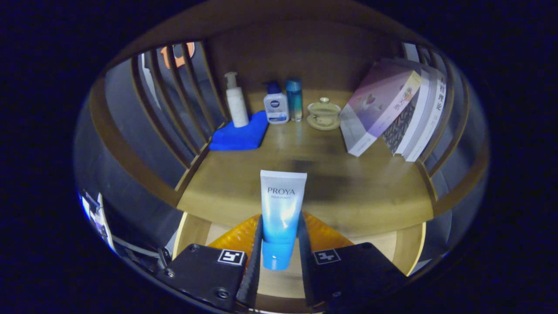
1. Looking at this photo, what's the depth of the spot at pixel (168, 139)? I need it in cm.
20.4 cm
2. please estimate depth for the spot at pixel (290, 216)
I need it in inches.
4.9 in
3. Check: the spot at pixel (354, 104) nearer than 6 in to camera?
Nope
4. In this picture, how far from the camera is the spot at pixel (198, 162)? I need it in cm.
28.9 cm
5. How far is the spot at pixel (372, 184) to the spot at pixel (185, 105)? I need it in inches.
16.7 in
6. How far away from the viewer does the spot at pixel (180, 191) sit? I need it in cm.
23.0 cm
